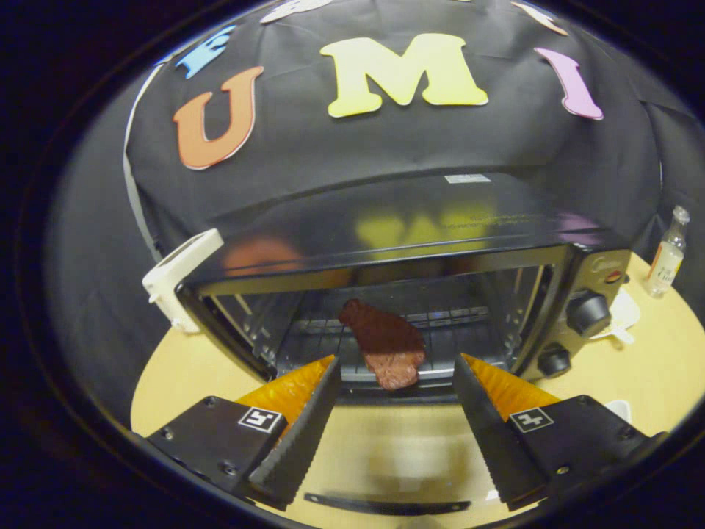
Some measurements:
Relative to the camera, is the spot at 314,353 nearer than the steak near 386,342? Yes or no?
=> no
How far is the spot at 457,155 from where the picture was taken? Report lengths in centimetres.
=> Its depth is about 42.8 cm.
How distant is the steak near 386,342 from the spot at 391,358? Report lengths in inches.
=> Best guess: 0.8 in.
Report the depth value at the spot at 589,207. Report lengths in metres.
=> Maybe 0.384 m.
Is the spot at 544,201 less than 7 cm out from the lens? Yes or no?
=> no
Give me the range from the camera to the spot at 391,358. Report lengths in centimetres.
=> About 19.2 cm from the camera.
